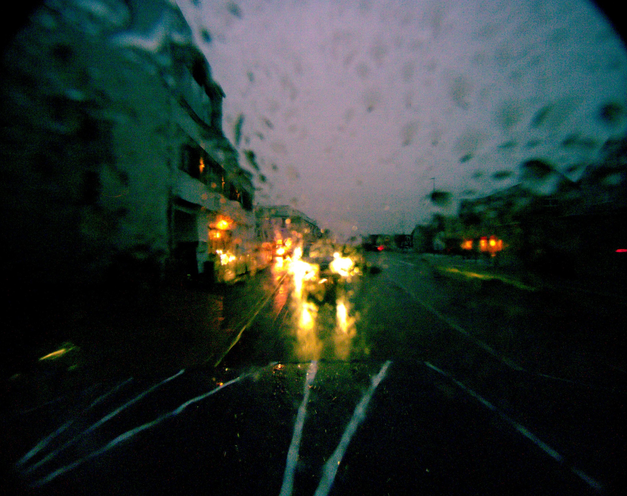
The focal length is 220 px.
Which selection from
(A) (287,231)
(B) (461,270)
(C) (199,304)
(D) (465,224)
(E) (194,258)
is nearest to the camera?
(C) (199,304)

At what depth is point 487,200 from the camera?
46.2 metres

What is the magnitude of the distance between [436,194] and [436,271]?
13.4 meters

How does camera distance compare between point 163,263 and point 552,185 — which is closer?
point 163,263

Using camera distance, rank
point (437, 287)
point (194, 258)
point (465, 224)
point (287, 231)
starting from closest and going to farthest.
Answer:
point (437, 287) < point (194, 258) < point (465, 224) < point (287, 231)

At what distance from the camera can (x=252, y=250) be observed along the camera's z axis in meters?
21.1

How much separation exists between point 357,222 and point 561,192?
38.9 meters

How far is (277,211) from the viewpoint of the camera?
60216 millimetres

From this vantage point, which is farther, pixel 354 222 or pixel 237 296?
pixel 354 222

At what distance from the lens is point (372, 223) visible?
13138mm

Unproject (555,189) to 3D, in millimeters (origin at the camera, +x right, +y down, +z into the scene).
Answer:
(35209, -8945, 32231)

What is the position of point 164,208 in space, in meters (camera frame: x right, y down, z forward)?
(-5.37, -1.50, 7.86)

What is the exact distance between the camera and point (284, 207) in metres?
60.0

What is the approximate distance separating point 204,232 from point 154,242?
138 inches

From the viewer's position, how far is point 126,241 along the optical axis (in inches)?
303

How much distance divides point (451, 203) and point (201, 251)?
5682 cm

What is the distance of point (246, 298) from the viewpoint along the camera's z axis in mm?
7235

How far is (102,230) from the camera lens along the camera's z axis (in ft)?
25.4

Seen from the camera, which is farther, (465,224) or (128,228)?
(465,224)

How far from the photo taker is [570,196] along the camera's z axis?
31.9 meters

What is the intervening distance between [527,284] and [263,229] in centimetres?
5647

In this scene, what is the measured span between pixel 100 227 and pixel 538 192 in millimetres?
48325

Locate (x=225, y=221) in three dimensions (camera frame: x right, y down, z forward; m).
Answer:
(-5.63, -1.82, 13.87)
